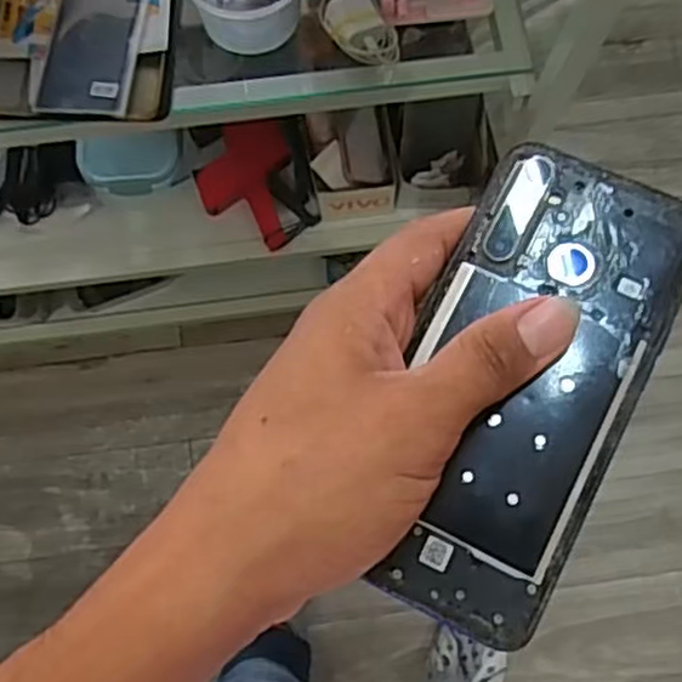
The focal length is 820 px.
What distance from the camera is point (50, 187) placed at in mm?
1034

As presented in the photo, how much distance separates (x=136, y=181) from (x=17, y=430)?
0.505 meters

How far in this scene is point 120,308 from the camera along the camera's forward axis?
131.2cm

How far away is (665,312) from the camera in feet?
0.861

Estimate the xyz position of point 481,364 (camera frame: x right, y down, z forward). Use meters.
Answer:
(0.041, 0.007, 0.240)

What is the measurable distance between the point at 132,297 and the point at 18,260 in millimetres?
278

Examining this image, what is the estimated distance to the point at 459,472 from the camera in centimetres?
25.5

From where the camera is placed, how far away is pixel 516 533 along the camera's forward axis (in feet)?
0.813

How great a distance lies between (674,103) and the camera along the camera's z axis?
1.433m

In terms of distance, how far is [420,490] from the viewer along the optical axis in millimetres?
226

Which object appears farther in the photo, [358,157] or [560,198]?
[358,157]

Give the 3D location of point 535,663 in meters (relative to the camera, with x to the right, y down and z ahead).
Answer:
(0.291, 0.481, 1.217)

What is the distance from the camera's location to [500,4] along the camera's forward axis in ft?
2.638

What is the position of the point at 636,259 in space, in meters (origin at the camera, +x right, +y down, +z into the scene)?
(0.097, -0.027, 0.268)

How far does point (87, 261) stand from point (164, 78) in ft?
1.152

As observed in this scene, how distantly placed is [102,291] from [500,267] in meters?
1.111

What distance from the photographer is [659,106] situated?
143.3cm

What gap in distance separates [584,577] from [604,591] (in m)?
0.038

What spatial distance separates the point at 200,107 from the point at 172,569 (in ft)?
2.111

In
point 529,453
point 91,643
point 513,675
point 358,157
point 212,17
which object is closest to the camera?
point 91,643

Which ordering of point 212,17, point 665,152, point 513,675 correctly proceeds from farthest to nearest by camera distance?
point 665,152 → point 513,675 → point 212,17

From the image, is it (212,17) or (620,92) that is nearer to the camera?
(212,17)
